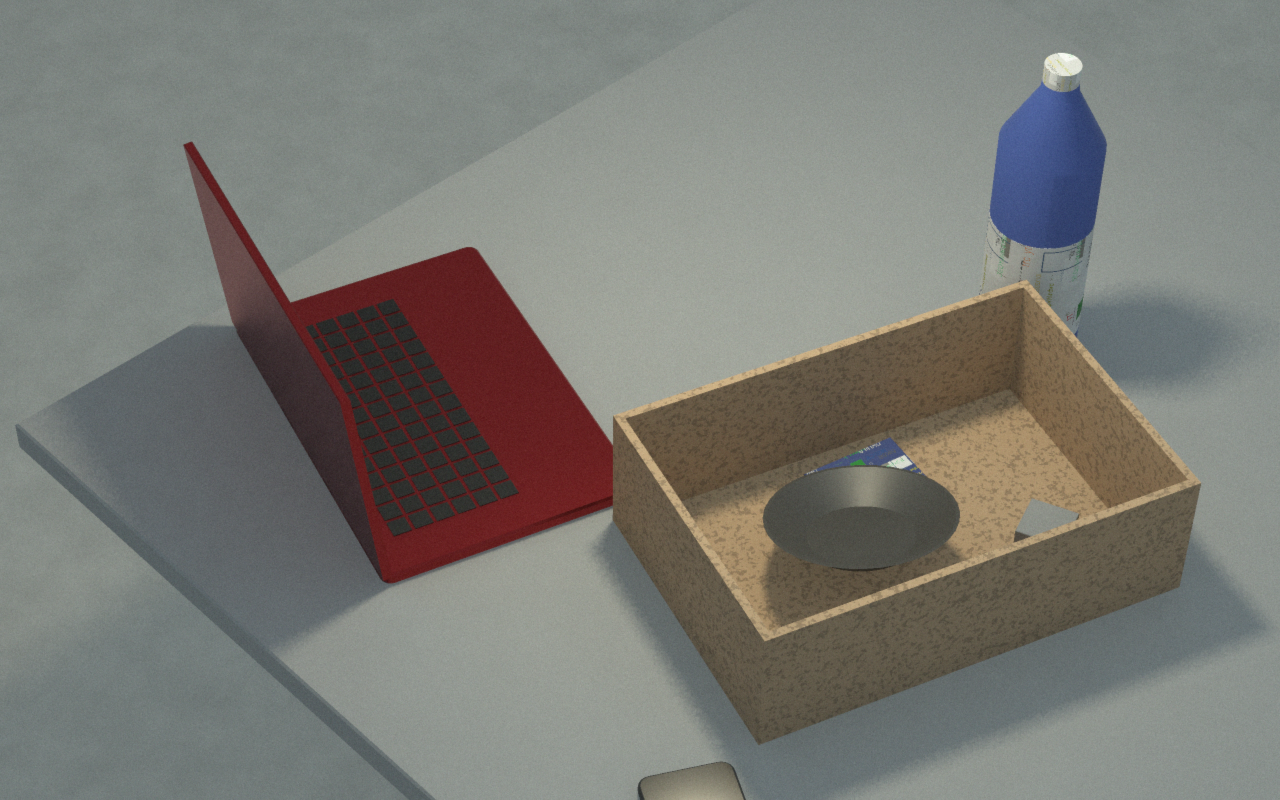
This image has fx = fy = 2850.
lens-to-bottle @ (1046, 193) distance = 2.31 m.
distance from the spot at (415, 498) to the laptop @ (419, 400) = 0.11 m.
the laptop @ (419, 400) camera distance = 2.42 m.
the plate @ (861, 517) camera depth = 2.29 m.
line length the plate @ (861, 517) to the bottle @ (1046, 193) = 0.30 m.
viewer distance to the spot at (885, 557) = 2.23 m.
